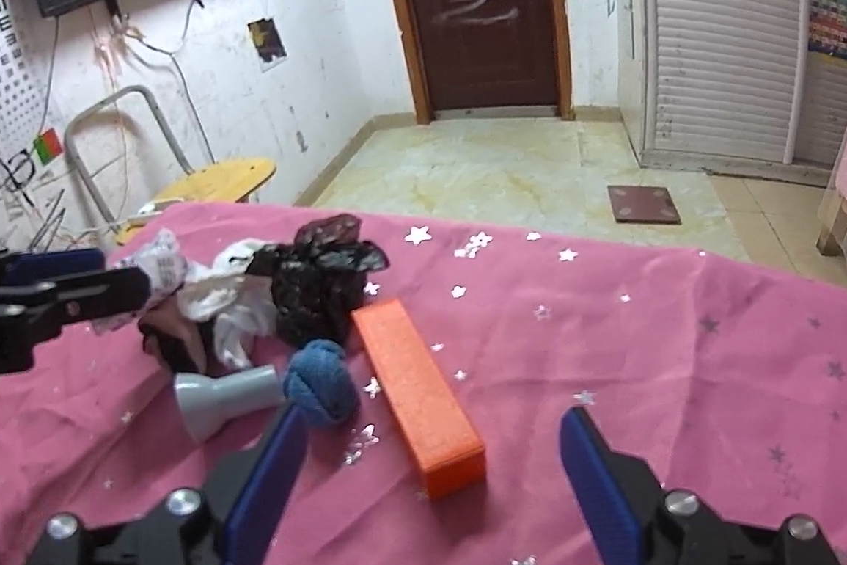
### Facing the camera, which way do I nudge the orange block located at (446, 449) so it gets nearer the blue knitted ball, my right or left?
Right

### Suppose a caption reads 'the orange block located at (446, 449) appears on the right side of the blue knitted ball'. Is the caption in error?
No

